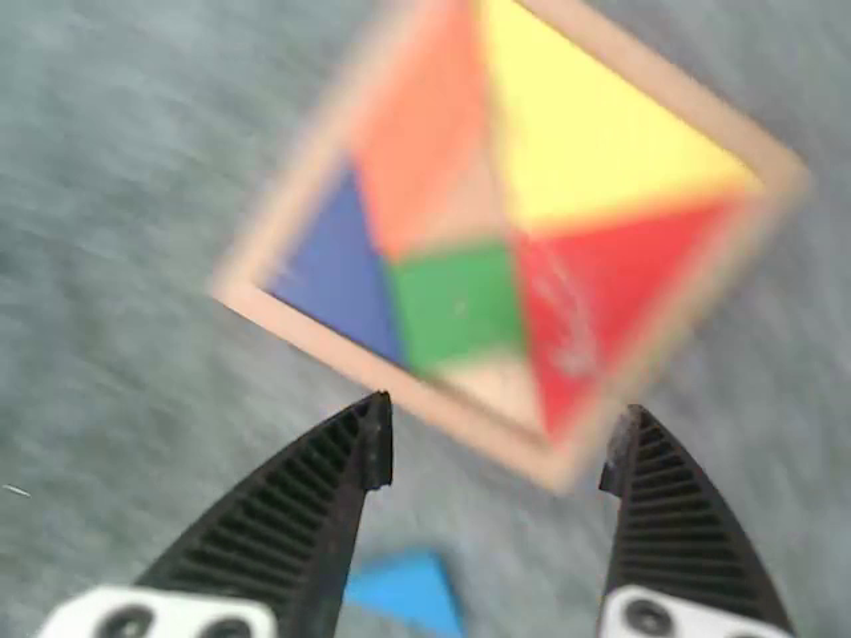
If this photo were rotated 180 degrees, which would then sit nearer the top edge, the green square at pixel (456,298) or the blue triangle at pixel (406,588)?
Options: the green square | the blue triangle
the blue triangle
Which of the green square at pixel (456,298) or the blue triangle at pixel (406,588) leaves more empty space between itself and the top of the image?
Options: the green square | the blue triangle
the blue triangle
